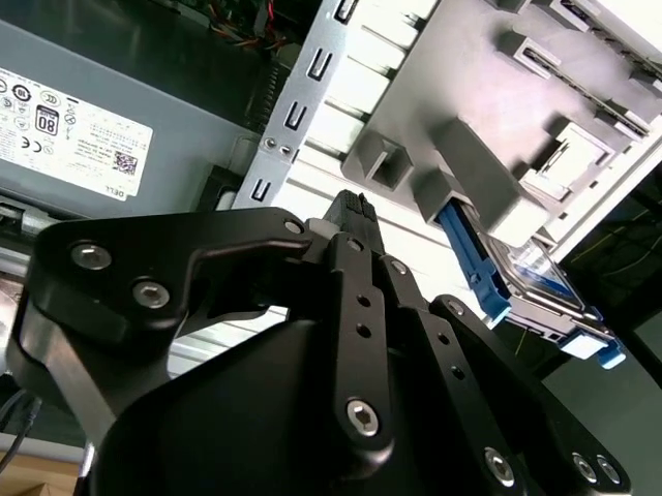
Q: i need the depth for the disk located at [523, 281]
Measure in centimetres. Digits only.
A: 27.8
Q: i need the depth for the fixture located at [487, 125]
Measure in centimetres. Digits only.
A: 34.6
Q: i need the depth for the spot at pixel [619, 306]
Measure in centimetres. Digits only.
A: 163.9
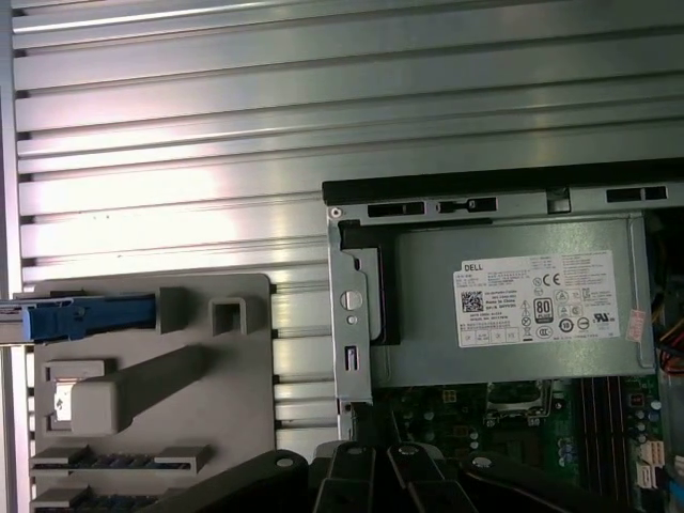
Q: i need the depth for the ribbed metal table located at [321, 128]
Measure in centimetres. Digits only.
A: 37.7
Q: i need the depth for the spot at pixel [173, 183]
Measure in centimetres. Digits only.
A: 38.4
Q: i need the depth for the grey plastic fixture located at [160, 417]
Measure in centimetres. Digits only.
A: 37.1
